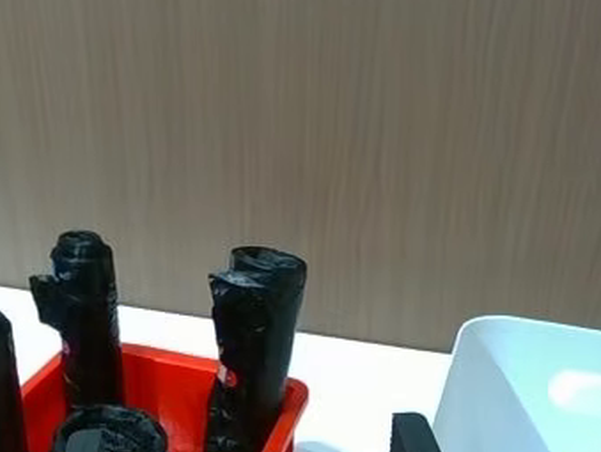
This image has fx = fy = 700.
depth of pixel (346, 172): 23.3 inches.
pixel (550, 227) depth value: 22.5 inches.
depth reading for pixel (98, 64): 23.8 inches.
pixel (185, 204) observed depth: 25.0 inches.
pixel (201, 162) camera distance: 24.2 inches.
